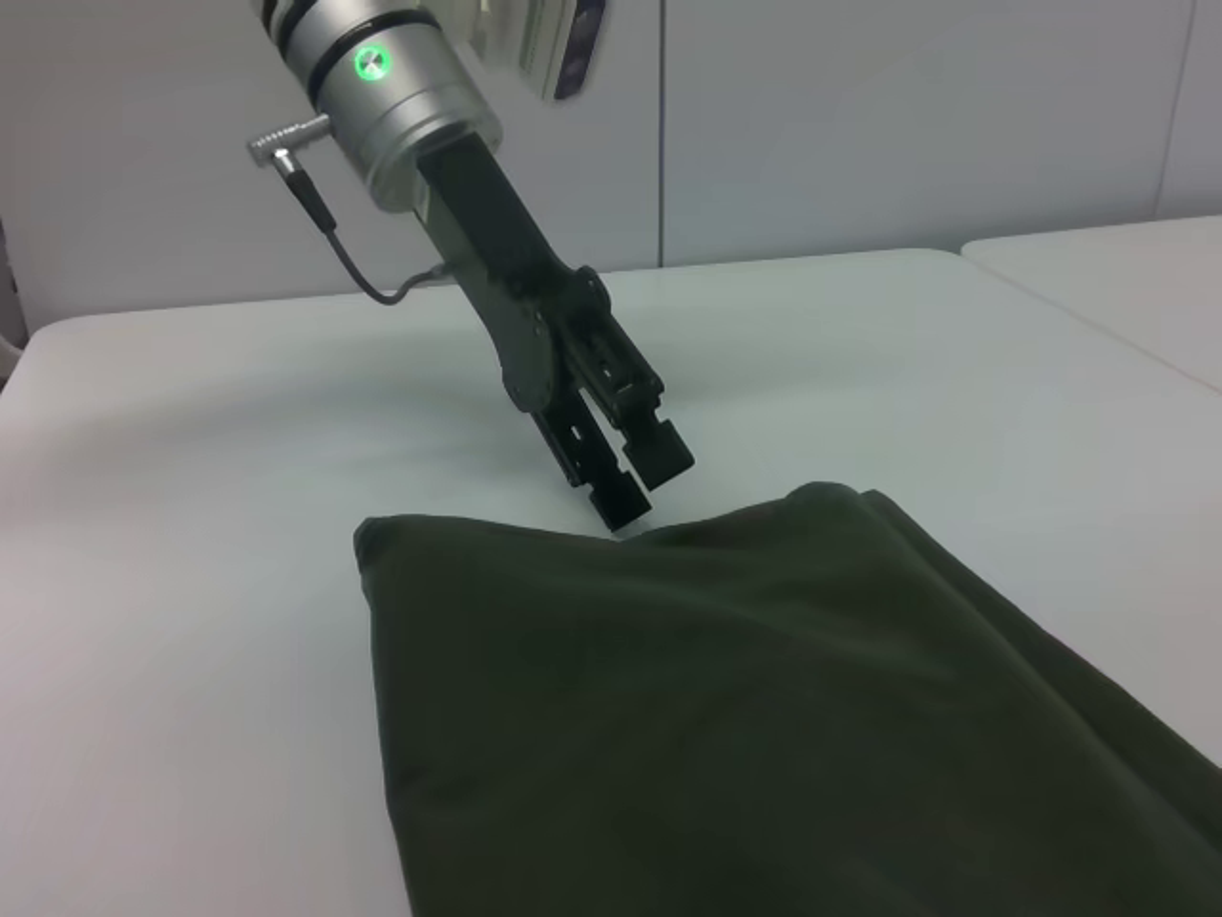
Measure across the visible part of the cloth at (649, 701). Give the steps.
Real size ~ 22.9 cm
Opposite edges: (377, 701), (1133, 701)
Apparent size = 1133 - 377 = 756 px
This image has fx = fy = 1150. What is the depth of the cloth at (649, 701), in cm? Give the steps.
Depth = focal length * real size / apparent size = 1150 * 22.9 / 756 = 34.8 cm
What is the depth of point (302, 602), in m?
0.42
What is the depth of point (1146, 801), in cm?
31.3
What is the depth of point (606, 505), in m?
0.47
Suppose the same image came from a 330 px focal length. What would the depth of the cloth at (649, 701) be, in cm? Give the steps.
Depth = focal length * real size / apparent size = 330 * 22.9 / 756 = 10.0 cm
